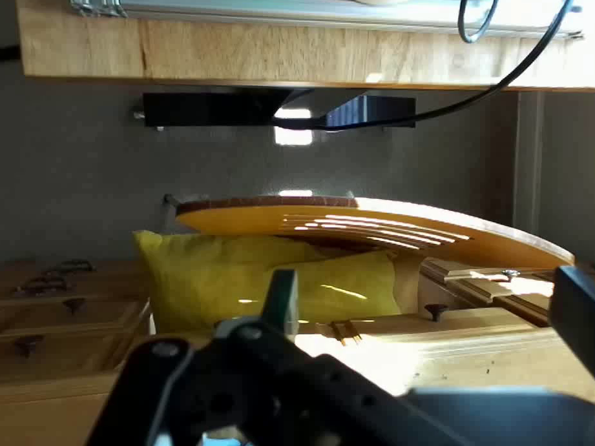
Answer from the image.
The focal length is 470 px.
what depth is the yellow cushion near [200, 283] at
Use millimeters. 726 millimeters
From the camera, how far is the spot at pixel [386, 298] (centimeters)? 74.0 centimeters
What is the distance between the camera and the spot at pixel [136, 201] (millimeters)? 1223 millimeters
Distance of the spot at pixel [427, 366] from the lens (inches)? 20.1 inches
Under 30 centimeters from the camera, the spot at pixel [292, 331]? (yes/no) Yes
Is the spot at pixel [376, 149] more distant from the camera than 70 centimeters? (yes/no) Yes
